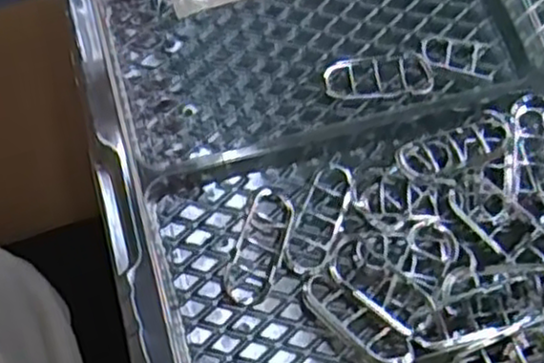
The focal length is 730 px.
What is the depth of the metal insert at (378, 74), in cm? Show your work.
Edge pixels: (323, 84), (433, 72)
True span ~ 5.5 cm
Span in pixels = sqrt((433 - 323)**2 + (84 - 72)**2) = 111 px
Distance from the camera = focal length * true span / span in pixels = 730 * 5.5 / 111 = 36.2 cm
